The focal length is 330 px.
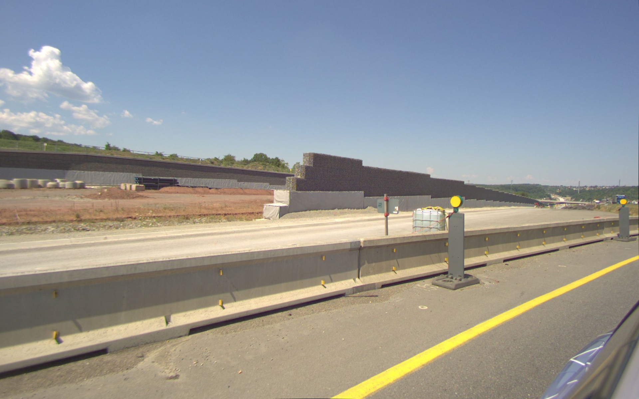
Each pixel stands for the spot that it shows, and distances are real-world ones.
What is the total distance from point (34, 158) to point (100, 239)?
46.8 meters

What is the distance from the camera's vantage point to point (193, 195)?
4449cm

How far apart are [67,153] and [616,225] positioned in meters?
60.0

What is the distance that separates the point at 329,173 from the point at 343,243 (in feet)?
57.9

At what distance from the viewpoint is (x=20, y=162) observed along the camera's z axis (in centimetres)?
4333

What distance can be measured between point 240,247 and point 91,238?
5.03 metres

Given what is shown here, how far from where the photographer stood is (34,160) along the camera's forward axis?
44.9 metres

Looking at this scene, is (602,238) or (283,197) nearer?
(602,238)

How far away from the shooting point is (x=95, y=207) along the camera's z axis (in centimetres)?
2483

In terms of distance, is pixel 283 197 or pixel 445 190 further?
pixel 445 190

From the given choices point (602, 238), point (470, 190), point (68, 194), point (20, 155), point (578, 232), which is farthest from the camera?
point (470, 190)

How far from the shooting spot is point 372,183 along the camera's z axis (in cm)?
3450

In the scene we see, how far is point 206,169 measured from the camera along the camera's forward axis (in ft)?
219

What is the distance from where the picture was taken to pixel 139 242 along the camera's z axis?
1001cm

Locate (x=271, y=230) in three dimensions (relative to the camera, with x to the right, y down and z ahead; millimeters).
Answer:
(-1883, 1427, 14115)

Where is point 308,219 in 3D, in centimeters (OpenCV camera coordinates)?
(-40, 137, 1920)

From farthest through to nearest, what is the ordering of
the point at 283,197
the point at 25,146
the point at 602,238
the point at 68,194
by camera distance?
the point at 25,146 > the point at 68,194 > the point at 283,197 > the point at 602,238

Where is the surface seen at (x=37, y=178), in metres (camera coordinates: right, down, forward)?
(-37.66, -2.21, 44.82)

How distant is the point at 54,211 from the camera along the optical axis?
803 inches

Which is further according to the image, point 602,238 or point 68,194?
point 68,194

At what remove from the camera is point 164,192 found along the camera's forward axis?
45818mm

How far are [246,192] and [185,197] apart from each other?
22.3m

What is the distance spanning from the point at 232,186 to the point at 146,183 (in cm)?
2094
